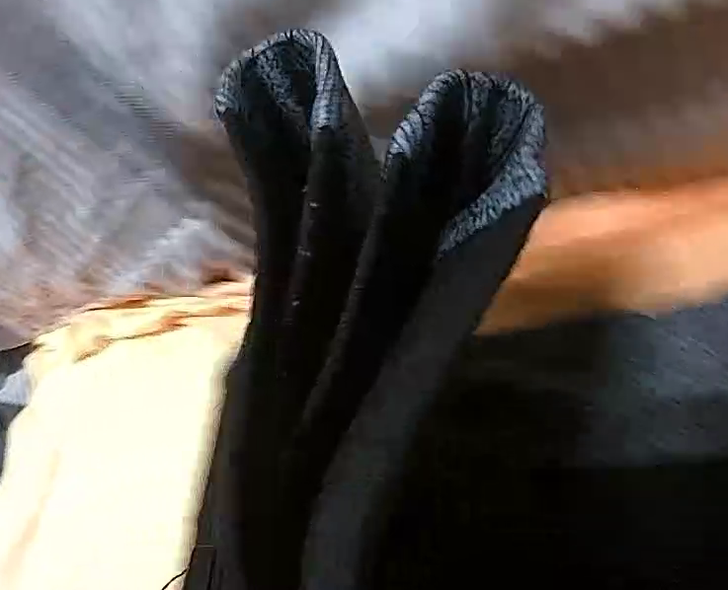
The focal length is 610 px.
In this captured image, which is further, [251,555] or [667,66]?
[667,66]

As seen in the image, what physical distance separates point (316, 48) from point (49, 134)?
0.269 metres

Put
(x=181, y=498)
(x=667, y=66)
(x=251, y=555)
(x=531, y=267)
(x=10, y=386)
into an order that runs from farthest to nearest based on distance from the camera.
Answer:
(x=10, y=386) → (x=181, y=498) → (x=531, y=267) → (x=667, y=66) → (x=251, y=555)

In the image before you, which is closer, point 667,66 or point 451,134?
point 451,134

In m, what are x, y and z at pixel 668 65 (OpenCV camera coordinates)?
(0.104, -0.081, 0.178)

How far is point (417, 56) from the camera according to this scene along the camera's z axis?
0.205m

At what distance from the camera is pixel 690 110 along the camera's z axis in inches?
7.52

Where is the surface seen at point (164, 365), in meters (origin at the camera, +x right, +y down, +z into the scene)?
(-0.160, 0.055, 0.468)

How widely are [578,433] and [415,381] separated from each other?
18.0 cm

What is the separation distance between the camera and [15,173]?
340 mm

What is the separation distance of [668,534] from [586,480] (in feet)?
0.137

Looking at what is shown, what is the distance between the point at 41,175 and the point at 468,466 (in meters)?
0.299

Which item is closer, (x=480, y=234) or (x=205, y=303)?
(x=480, y=234)

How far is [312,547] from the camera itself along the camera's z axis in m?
0.080

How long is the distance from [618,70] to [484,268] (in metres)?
0.142

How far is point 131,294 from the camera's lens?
1.451ft

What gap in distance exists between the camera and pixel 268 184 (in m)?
0.105

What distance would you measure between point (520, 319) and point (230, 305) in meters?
0.218

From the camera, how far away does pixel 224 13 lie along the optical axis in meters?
0.209

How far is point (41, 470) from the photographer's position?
53.7 centimetres

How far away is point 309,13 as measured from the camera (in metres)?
0.202

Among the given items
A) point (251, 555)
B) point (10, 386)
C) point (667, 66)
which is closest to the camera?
point (251, 555)

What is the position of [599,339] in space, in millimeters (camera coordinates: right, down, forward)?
(101, 16, 248)
